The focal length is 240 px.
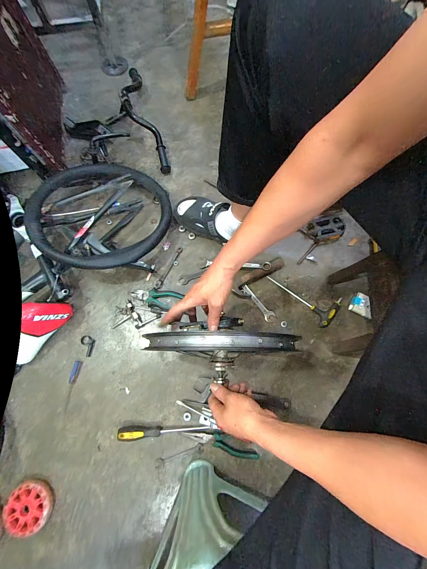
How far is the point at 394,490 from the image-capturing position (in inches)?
9.34

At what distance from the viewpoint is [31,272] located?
72.1 centimetres

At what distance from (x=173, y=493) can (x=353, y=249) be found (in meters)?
0.804

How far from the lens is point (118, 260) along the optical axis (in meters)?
0.615

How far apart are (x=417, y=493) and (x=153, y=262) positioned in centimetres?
67.1

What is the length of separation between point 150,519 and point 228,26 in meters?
1.356

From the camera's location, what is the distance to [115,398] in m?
0.609

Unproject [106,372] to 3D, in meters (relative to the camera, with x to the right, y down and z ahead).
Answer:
(-0.282, 0.231, 0.628)

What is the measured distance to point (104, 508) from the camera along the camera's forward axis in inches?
21.52

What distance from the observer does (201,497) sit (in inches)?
17.91

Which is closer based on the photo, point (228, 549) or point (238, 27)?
point (238, 27)

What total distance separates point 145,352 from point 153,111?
84.6 centimetres

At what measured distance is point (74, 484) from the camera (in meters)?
0.557

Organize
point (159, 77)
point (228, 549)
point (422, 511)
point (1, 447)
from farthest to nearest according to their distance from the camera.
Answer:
point (159, 77) → point (1, 447) → point (228, 549) → point (422, 511)

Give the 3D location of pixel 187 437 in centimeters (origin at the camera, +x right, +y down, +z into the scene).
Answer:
(-6.3, 37.1, 57.8)

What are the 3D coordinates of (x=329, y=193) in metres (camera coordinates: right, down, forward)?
(0.143, -0.112, 0.294)

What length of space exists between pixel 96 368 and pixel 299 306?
0.575 meters

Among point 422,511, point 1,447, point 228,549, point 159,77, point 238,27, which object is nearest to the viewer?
point 422,511

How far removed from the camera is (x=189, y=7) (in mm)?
1018

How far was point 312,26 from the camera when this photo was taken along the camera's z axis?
262 mm

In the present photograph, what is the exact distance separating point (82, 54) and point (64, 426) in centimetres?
124.9

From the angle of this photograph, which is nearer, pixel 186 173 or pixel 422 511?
pixel 422 511

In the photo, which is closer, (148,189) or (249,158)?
(249,158)
